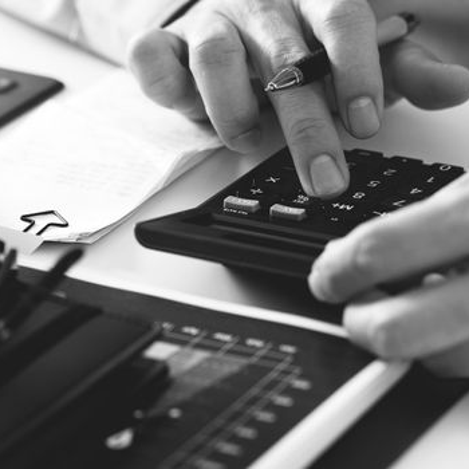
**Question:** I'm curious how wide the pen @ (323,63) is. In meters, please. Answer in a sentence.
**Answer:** That'd be about 0.011 metres.

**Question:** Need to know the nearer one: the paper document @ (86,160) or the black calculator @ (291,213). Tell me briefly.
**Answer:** The black calculator.

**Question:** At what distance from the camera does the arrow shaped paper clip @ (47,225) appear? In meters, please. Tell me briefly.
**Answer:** 0.735 metres or so.

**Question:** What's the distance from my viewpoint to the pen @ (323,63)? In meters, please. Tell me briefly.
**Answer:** Roughly 0.746 metres.

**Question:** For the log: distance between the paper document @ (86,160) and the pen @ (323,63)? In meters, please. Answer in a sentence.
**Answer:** I get 0.127 metres.

